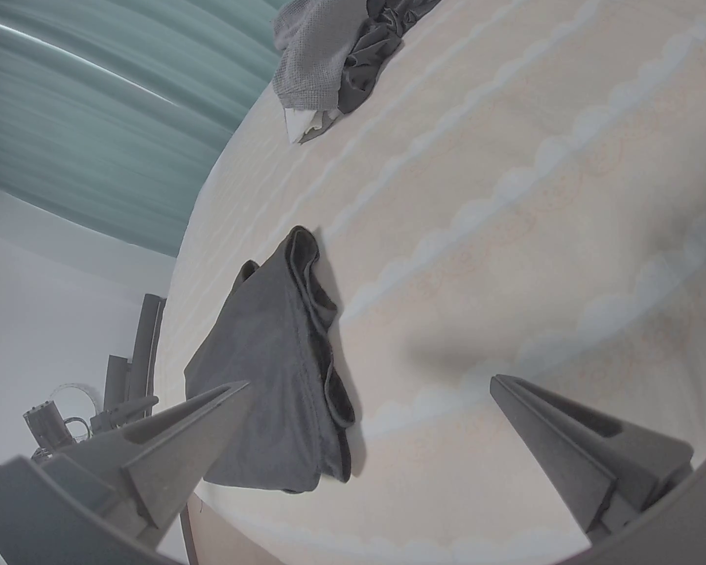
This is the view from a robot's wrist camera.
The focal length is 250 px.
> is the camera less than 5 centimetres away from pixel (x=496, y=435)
No
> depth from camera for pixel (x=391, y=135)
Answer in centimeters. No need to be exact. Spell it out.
Nineteen centimetres
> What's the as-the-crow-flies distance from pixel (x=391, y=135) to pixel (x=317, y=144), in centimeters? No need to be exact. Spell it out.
Fourteen centimetres
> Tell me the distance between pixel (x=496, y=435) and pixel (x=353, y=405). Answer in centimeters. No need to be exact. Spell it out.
Nine centimetres
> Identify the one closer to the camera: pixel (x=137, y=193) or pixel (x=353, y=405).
Pixel (x=353, y=405)
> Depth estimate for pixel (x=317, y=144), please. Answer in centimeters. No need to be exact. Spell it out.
Twenty-nine centimetres
